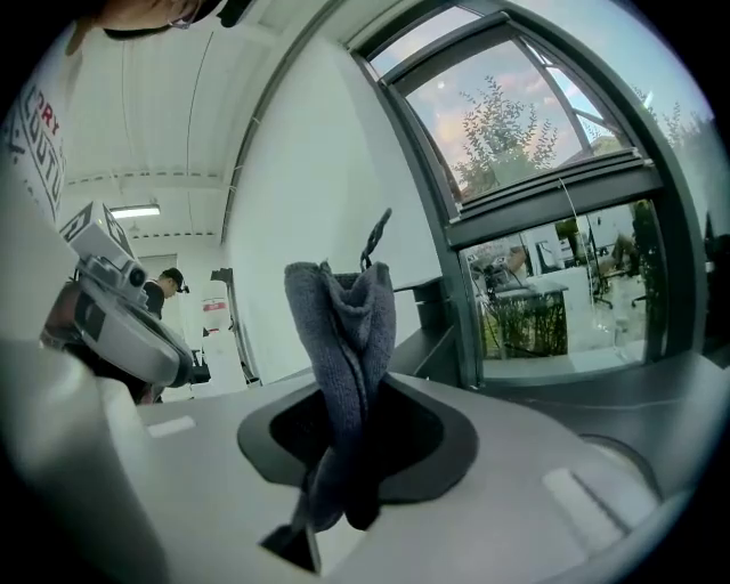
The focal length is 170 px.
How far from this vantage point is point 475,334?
21.58 inches

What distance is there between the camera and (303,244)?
23.08 inches

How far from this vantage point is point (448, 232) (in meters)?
0.501

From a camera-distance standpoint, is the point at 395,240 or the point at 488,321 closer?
the point at 395,240

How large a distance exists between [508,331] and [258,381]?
240.5 centimetres

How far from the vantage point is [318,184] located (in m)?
0.499

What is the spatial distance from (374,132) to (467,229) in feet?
1.284

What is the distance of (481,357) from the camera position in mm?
560

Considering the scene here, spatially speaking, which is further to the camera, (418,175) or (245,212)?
(245,212)

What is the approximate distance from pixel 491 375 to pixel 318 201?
90.9 cm

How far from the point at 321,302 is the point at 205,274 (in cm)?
427.3

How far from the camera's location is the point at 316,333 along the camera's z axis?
80 millimetres

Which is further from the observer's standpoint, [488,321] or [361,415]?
[488,321]

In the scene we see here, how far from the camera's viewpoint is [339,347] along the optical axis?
8.1 centimetres

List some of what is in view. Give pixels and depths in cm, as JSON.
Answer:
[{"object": "grey cloth", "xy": [343, 366], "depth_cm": 8.0}]

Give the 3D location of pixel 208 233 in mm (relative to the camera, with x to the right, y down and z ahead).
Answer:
(-3399, -1203, 2981)

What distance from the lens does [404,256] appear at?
1.184ft

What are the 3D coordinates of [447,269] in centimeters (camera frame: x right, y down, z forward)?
(25.3, -5.2, 47.2)
